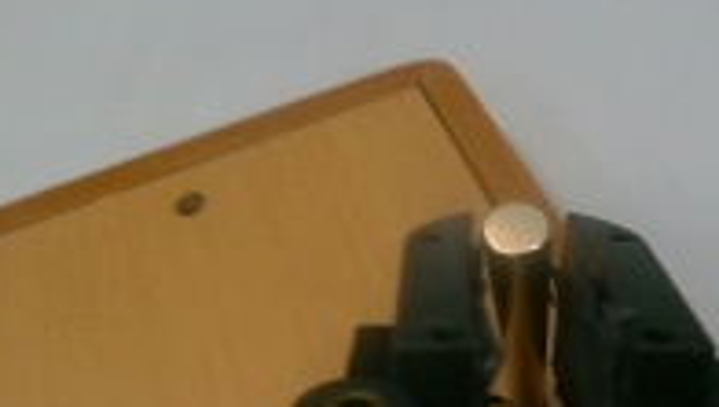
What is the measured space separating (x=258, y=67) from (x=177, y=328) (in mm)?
102

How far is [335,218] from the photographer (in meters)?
0.152

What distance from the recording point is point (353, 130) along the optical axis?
0.551ft

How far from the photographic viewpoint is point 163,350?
0.458 ft

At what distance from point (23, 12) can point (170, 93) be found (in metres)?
0.078

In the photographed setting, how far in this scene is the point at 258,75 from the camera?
22.4cm

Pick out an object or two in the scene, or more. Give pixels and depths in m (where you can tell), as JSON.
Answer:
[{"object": "small pale peg", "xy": [515, 240]}, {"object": "board", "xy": [119, 361], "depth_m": 0.140}]

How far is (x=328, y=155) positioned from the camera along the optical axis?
16.4 centimetres

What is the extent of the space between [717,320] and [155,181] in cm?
11.5

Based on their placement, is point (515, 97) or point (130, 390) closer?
point (130, 390)

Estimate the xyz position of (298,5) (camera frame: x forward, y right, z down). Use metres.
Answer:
(0.244, -0.017, -0.059)

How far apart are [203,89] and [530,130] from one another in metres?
0.090

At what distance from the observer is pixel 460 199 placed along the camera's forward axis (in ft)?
0.482

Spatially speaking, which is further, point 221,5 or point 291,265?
point 221,5

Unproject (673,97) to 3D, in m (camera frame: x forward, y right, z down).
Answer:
(0.186, 0.075, -0.026)

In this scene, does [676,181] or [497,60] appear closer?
[676,181]

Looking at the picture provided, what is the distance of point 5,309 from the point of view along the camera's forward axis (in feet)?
0.502

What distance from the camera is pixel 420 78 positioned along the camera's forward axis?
17.4 centimetres
